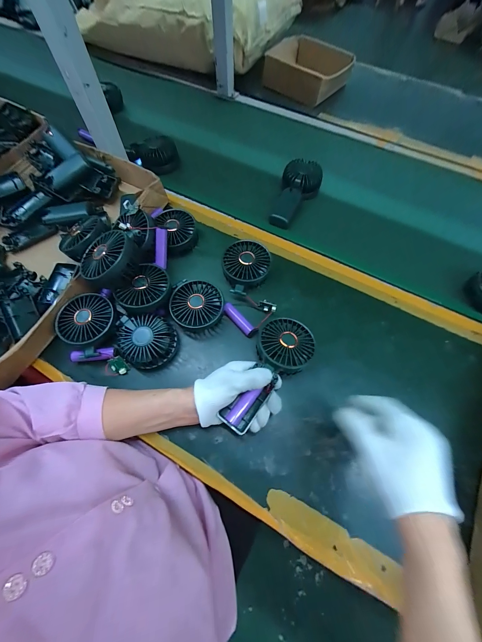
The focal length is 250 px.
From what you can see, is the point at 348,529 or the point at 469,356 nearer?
the point at 348,529

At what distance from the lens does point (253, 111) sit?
740 mm

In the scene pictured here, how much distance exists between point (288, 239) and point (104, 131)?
0.43 meters

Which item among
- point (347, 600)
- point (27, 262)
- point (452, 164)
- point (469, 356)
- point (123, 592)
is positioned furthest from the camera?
point (347, 600)

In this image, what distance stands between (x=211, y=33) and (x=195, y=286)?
2.496 ft

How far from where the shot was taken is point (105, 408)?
1.094 ft

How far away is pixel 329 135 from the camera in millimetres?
675

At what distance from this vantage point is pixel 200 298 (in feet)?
1.31

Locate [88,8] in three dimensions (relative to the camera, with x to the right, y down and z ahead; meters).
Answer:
(-0.493, -1.014, 0.806)

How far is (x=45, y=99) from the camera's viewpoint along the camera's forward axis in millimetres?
734

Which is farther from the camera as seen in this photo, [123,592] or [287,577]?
[287,577]

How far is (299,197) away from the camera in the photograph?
0.54 metres

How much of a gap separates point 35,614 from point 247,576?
971mm

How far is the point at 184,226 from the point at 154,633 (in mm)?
496

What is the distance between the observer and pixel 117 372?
39.4 cm

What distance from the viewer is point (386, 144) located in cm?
64.0

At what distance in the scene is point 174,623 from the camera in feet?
0.63

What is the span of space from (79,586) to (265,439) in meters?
0.24

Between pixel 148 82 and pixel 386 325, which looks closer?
pixel 386 325

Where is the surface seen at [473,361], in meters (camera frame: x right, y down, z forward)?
(0.379, 0.066, 0.406)

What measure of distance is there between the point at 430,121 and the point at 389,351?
82.4cm

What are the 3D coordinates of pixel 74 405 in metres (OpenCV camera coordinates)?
(-0.209, 0.106, 0.312)

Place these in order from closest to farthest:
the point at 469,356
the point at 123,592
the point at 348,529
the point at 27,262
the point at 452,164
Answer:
the point at 123,592, the point at 348,529, the point at 469,356, the point at 27,262, the point at 452,164
